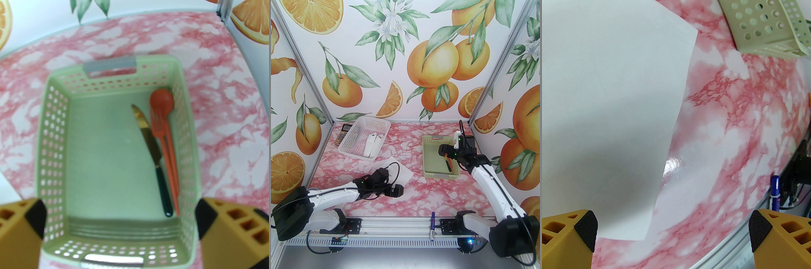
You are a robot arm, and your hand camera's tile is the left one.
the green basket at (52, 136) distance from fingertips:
22 cm.
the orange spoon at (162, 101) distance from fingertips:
22 cm.
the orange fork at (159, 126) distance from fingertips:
21 cm.
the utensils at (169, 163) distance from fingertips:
18 cm.
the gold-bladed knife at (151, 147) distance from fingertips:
19 cm.
